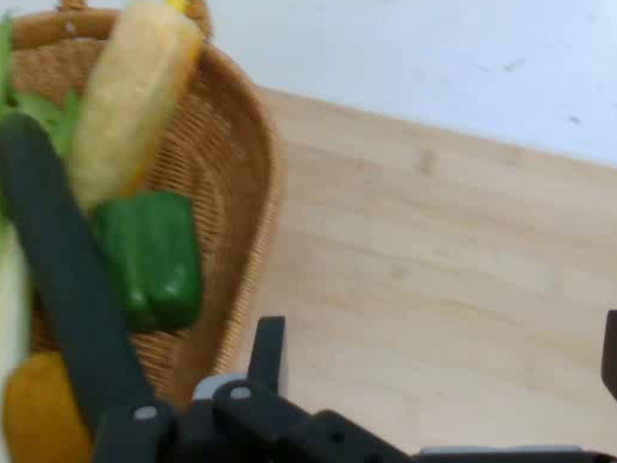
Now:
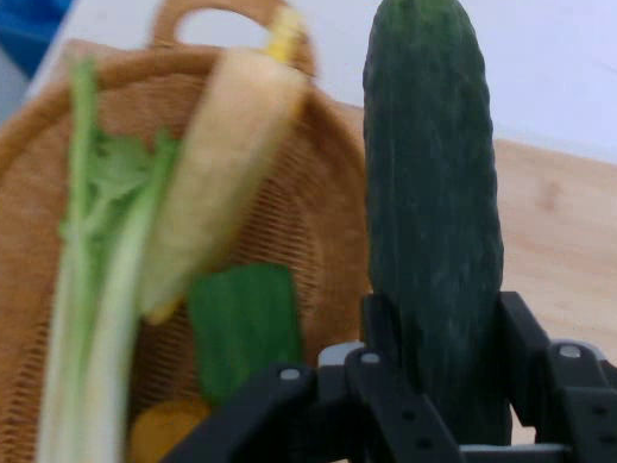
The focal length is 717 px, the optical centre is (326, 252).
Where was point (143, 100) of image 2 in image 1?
[54, 63]
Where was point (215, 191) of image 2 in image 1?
[120, 124]
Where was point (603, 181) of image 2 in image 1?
[472, 150]
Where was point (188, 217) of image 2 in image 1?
[93, 150]
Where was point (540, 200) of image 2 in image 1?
[419, 164]
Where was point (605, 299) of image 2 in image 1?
[476, 245]
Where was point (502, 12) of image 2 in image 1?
[385, 18]
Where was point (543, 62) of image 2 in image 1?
[421, 58]
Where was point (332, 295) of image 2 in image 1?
[230, 240]
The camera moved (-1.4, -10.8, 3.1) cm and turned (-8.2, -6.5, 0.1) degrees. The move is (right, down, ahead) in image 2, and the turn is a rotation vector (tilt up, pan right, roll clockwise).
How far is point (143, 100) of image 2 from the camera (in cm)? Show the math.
Match in image 1: (54, 63)
Lens distortion: small
With the camera's turn undone = (54, 63) rotated by (8.2, 6.5, -0.1) degrees = (133, -42)
Parallax in y = -42 − 100 = -142 px
Pixels from centre = -42 − 252 = -294 px
Depth = (focal length × move down − pixels from centre × move ahead) ÷ parallax = (717 × (-10.8) − (-294) × 3.1) ÷ (-142) = (-7743.6 − (-911.4)) ÷ (-142) = -6832.2 ÷ (-142) = 48.1 cm
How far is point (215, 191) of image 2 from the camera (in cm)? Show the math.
Match in image 1: (120, 124)
Lens distortion: small
With the camera's turn undone = (120, 124) rotated by (8.2, 6.5, -0.1) degrees = (200, 20)
Parallax in y = 20 − 191 = -171 px
Pixels from centre = 20 − 252 = -232 px
Depth = (focal length × move down − pixels from centre × move ahead) ÷ parallax = (717 × (-10.8) − (-232) × 3.1) ÷ (-171) = (-7743.6 − (-719.2)) ÷ (-171) = -7024.4 ÷ (-171) = 41.1 cm
